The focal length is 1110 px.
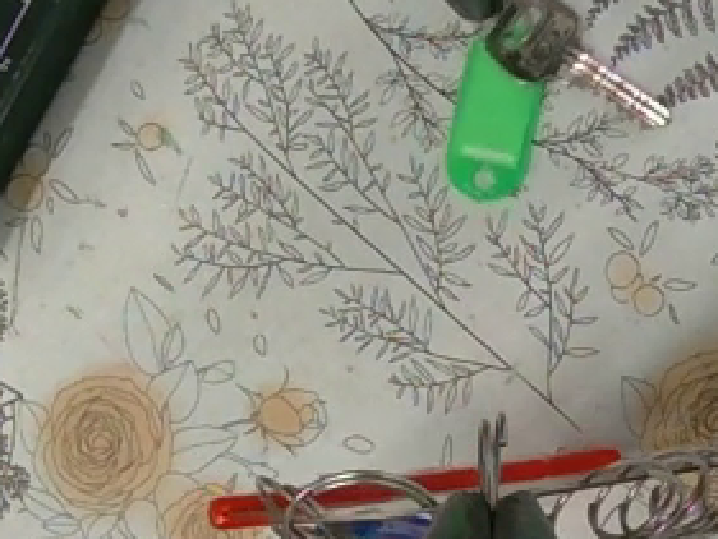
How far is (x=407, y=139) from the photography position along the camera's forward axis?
0.311 metres

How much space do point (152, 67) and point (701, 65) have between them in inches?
6.15

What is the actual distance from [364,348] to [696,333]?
0.090 meters

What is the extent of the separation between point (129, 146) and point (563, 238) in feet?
0.424

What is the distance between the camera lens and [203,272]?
0.322 meters

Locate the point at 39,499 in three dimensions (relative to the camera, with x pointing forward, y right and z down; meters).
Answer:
(0.325, -0.090, 0.067)

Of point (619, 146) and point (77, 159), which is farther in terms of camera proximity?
point (77, 159)

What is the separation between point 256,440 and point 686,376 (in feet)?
0.389

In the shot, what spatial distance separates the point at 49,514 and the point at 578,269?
0.166 meters

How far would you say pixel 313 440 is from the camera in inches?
11.99

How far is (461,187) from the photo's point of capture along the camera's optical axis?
0.303 metres

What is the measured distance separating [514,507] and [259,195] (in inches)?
7.91

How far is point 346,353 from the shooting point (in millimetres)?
306

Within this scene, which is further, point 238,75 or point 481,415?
point 238,75

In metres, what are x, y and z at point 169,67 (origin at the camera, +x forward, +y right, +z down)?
(0.335, -0.053, -0.057)

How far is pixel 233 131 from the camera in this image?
1.070 ft

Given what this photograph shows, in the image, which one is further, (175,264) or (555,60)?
(175,264)

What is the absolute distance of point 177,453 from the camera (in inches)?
12.41

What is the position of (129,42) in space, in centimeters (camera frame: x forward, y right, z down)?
(34.0, -6.5, -6.5)

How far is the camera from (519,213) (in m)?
0.298

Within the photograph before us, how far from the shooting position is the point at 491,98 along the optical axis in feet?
0.971
